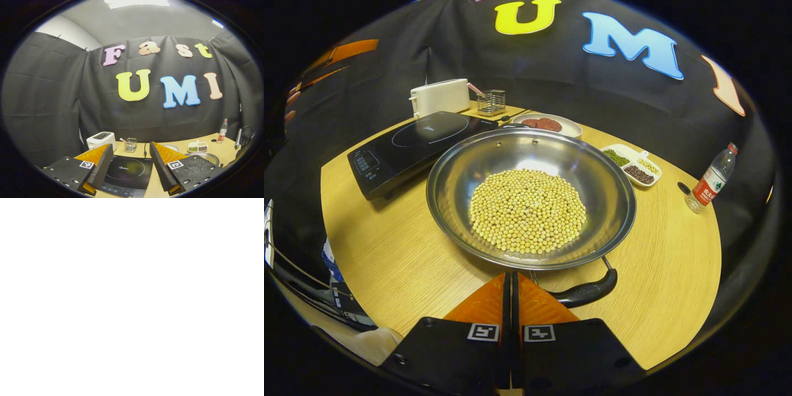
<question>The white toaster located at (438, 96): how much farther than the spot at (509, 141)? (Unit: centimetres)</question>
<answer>16.3</answer>
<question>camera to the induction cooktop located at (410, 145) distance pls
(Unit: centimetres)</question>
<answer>28.7</answer>
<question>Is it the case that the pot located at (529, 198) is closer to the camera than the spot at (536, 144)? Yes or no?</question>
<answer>Yes.</answer>
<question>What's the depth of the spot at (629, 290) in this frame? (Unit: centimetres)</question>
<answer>17.5</answer>
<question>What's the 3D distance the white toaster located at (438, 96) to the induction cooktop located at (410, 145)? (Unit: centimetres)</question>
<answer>33.6</answer>
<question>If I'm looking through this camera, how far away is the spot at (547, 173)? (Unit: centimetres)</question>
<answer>31.0</answer>
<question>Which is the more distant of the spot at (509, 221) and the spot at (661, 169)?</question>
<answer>spot at (661, 169)</answer>
